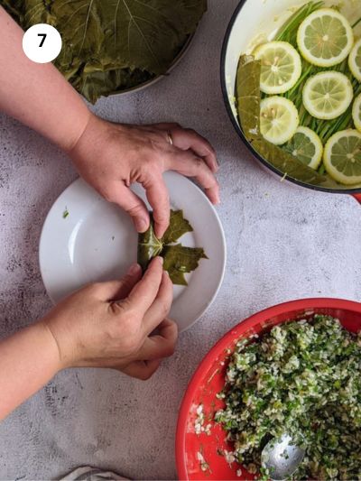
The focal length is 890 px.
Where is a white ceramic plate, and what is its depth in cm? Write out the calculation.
Position in the image: (116, 245)
Edges: (41, 237), (225, 254)
Span in the image = √((225 - 41)² + (254 - 237)²) = 185 px
Physical span ≈ 20.4 cm
Distance = focal length · physical span / span in the image = 890 · 20.4 / 185 = 98.1 cm
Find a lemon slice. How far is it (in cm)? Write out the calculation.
Position in the image: (325, 38)
Edges: (319, 66), (332, 8)
Span in the image = √((332 - 319)² + (66 - 8)²) = 59 px
Physical span ≈ 6.4 cm
Distance = focal length · physical span / span in the image = 890 · 6.4 / 59 = 96.5 cm
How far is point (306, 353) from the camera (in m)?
0.915
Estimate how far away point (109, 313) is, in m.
0.916
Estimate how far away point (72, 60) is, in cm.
95.0
